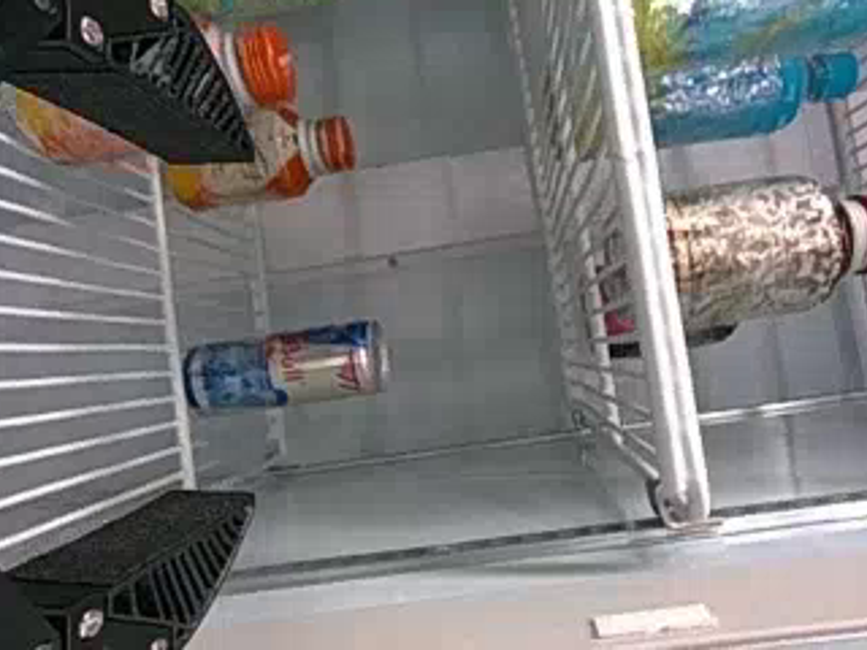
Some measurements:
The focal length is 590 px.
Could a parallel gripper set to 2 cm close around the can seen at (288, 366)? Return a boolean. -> false
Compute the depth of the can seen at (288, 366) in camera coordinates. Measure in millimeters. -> 390
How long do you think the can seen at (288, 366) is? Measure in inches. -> 5.3
